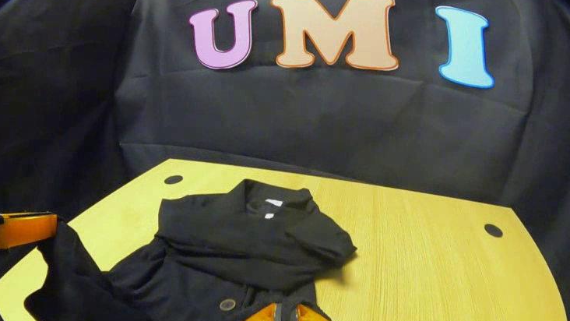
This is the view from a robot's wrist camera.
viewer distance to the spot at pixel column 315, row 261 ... 336 millimetres
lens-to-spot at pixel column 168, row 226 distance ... 403 millimetres
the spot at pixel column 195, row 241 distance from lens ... 366 millimetres
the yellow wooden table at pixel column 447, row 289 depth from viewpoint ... 289 millimetres
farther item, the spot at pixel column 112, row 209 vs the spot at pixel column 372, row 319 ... The spot at pixel column 112, row 209
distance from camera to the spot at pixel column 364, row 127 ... 745 millimetres
